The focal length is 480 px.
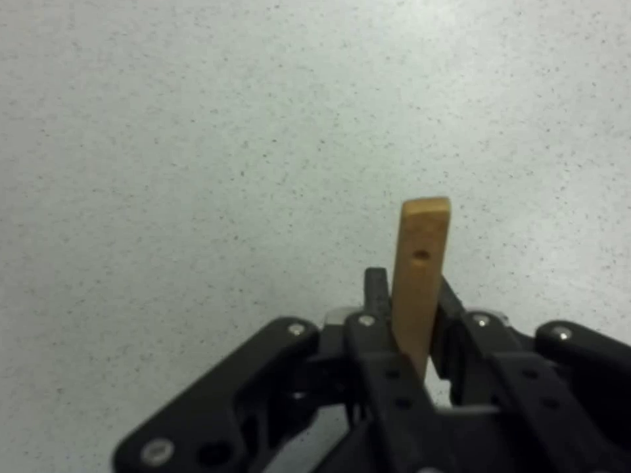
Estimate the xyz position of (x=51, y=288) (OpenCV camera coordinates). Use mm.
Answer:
(-168, 33, 305)

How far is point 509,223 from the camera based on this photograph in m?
0.289

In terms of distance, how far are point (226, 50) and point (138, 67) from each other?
0.183 feet

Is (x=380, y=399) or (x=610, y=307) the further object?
(x=610, y=307)

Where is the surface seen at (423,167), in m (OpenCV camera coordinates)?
(0.065, -0.041, 0.290)

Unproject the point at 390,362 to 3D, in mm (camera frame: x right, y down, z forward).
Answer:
(16, 27, 102)

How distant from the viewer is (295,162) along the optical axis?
294 mm

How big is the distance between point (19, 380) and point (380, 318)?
28.6cm

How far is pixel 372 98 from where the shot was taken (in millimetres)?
290

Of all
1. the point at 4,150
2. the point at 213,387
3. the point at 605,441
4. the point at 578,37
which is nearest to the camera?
the point at 605,441

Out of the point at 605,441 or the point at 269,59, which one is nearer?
the point at 605,441

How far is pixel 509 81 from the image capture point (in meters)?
0.285

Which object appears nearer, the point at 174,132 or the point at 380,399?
the point at 380,399

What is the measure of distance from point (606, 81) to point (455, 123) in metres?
0.089

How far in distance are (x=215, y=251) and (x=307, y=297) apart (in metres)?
0.064

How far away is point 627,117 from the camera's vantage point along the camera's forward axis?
0.930 ft

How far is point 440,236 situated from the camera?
0.390 ft

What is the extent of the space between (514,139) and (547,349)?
0.199 meters

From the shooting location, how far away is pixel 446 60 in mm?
287

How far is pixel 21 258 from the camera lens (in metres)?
0.305

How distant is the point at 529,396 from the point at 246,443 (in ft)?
0.181

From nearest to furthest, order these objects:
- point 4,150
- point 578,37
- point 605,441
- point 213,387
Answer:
1. point 605,441
2. point 213,387
3. point 578,37
4. point 4,150

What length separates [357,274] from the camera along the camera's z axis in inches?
11.63
